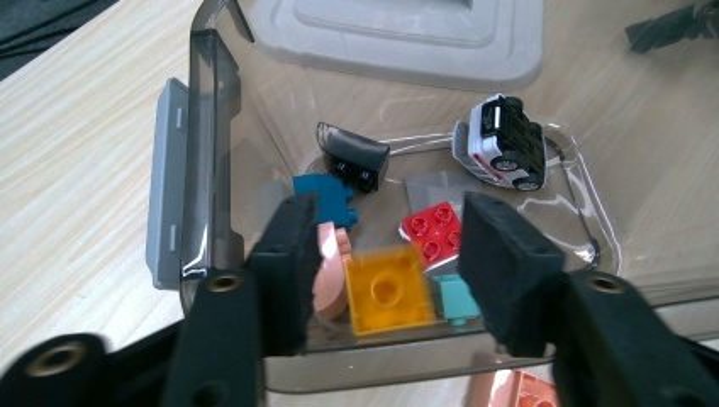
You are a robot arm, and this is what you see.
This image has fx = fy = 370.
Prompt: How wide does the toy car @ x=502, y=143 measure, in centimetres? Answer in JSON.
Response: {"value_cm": 6.2}

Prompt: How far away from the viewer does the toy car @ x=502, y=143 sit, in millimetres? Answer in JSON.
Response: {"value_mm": 203}

